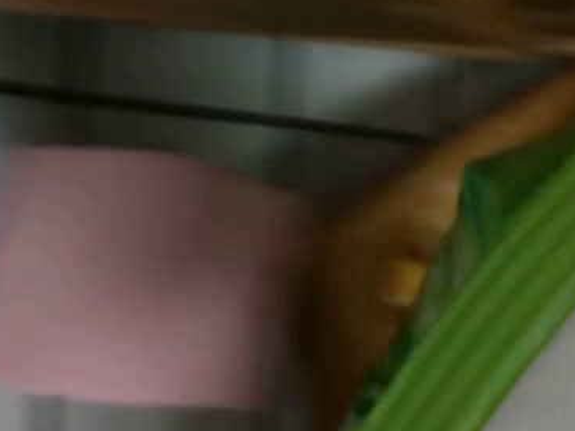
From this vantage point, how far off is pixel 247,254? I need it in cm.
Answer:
Around 18.7 cm
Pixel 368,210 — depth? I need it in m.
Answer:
Around 0.206 m
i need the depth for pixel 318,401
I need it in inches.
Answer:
Around 8.0 in
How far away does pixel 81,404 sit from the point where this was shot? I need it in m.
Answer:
Around 0.182 m
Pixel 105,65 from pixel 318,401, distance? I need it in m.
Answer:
Around 0.082 m
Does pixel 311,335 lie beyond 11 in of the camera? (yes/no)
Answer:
No
